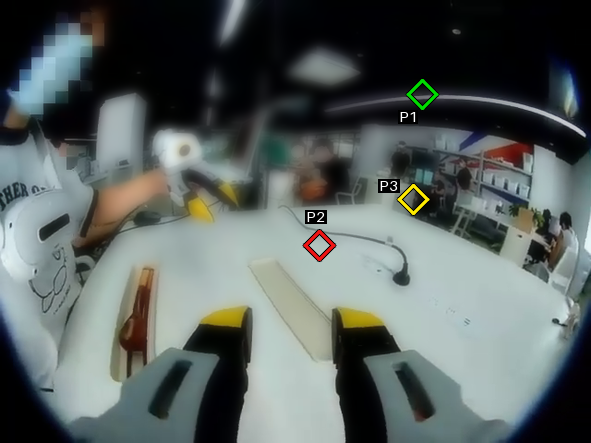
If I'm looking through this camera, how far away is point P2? ~0.49 m.
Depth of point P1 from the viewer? ~2.56 m.
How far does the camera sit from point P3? ~3.55 m.
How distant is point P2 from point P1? ~4.13 m.
